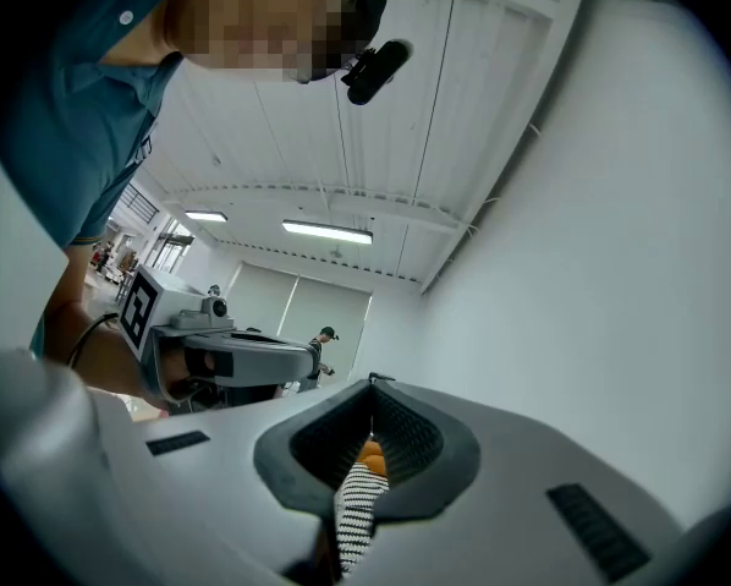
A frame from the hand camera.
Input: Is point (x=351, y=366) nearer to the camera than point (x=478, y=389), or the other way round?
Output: point (x=478, y=389)
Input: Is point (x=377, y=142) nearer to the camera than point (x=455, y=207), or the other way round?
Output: point (x=377, y=142)
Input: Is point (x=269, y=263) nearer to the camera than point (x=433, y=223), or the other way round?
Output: point (x=433, y=223)
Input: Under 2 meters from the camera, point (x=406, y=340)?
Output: no
